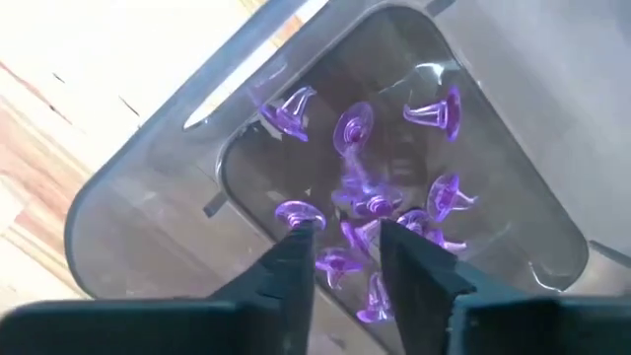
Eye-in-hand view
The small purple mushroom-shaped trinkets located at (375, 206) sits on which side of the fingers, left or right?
Looks like right.

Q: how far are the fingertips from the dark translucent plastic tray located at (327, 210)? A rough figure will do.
About 5 cm from the dark translucent plastic tray located at (327, 210).

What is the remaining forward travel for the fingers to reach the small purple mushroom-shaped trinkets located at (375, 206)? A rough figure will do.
About 5 cm along the axis.

